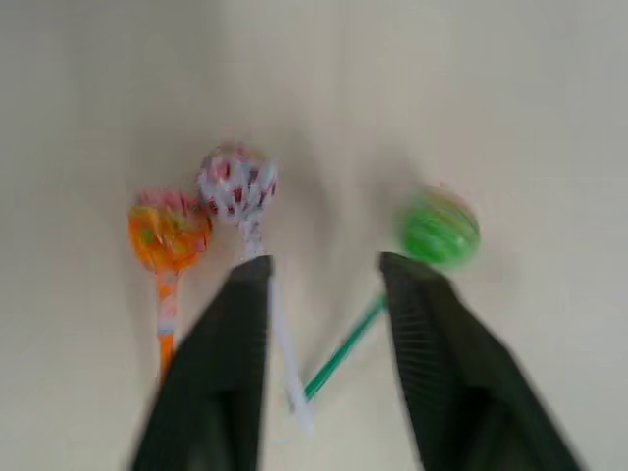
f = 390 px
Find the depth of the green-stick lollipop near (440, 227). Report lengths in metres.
0.118

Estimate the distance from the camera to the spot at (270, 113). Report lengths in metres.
0.134

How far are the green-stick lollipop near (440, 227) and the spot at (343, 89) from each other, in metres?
0.060

